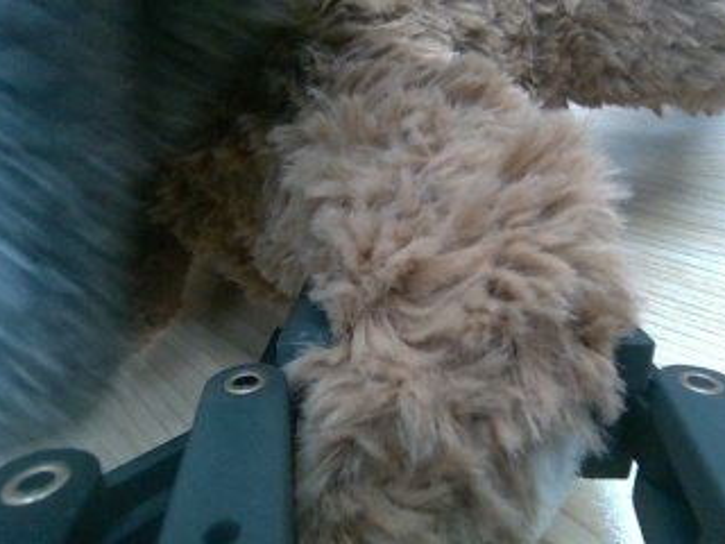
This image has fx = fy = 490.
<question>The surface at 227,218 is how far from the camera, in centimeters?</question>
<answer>9.9 centimeters</answer>
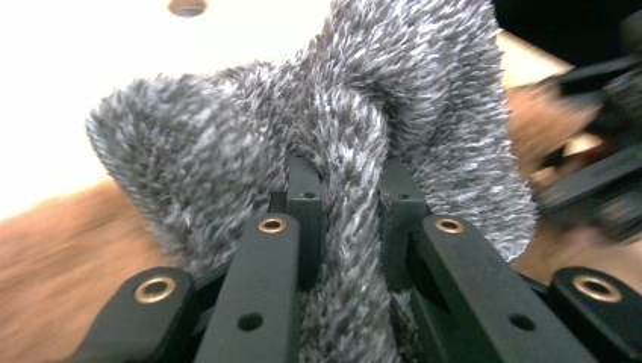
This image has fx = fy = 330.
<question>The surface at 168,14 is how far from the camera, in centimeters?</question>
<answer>33.7 centimeters</answer>
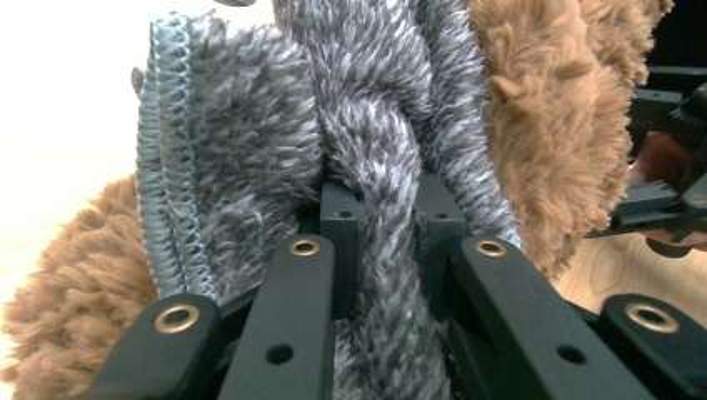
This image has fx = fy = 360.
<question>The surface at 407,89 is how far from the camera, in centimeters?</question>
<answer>9.2 centimeters</answer>
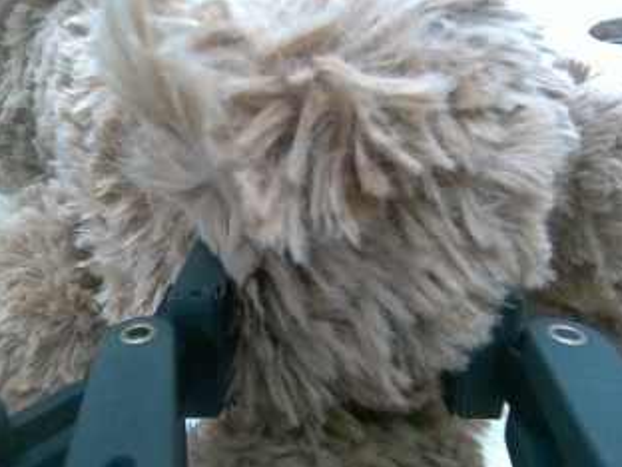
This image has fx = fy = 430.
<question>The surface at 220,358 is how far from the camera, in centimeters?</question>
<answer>7.5 centimeters</answer>
